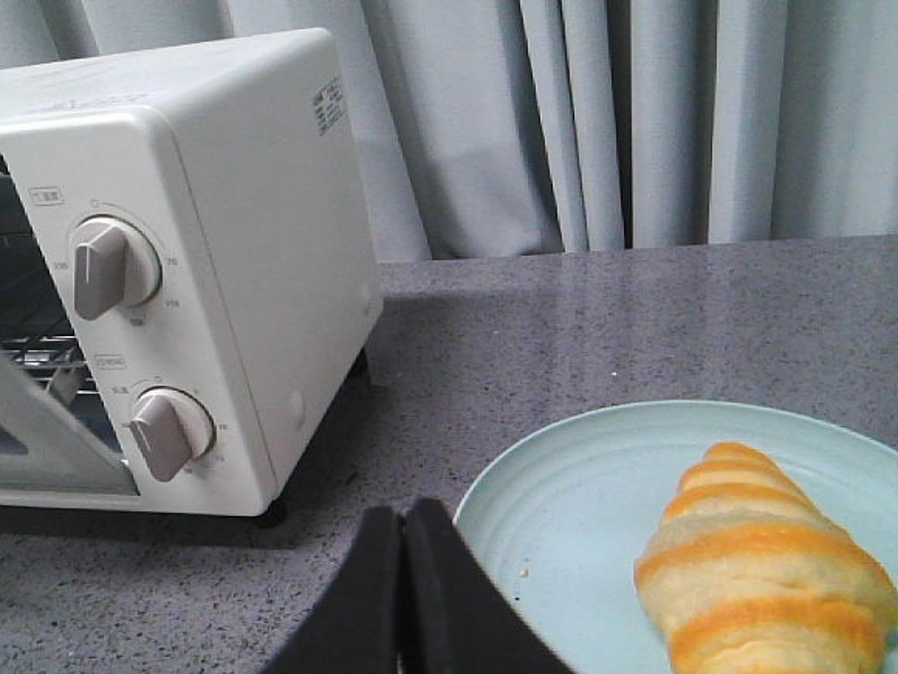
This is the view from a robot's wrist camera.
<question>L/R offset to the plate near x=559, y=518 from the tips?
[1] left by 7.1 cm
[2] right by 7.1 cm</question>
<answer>2</answer>
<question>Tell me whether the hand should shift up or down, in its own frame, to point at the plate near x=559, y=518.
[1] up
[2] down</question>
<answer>2</answer>
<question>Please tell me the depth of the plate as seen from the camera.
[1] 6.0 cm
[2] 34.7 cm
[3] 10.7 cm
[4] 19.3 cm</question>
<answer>2</answer>
